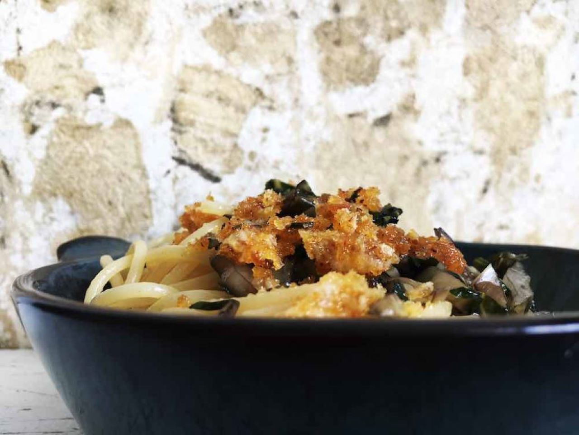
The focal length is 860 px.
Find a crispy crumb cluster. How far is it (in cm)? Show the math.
Pixel: (316, 236)
Edges: (177, 234), (459, 252)
Size in pixels = √((459 - 177)² + (252 - 234)²) = 283 px
Real size ≈ 8.4 cm
Distance from the camera = focal length · real size / size in pixels = 860 · 8.4 / 283 = 25.5 cm
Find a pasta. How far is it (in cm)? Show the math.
Pixel: (307, 263)
Edges: (102, 260), (522, 270)
Size in pixels = √((522 - 102)² + (270 - 260)²) = 420 px
Real size ≈ 12.6 cm
Distance from the camera = focal length · real size / size in pixels = 860 · 12.6 / 420 = 25.8 cm
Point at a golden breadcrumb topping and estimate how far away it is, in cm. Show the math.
Pixel: (336, 298)
Edges: (283, 314), (382, 289)
Size in pixels = √((382 - 283)² + (314 - 289)²) = 102 px
Real size ≈ 2.6 cm
Distance from the camera = focal length · real size / size in pixels = 860 · 2.6 / 102 = 21.9 cm
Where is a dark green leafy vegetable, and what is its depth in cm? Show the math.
Pixel: (499, 261)
Edges: (473, 265), (527, 257)
Size in pixels = √((527 - 473)² + (265 - 257)²) = 55 px
Real size ≈ 1.9 cm
Distance from the camera = focal length · real size / size in pixels = 860 · 1.9 / 55 = 29.7 cm
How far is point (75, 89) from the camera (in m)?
0.374
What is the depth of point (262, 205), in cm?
27.7
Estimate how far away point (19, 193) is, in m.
0.370
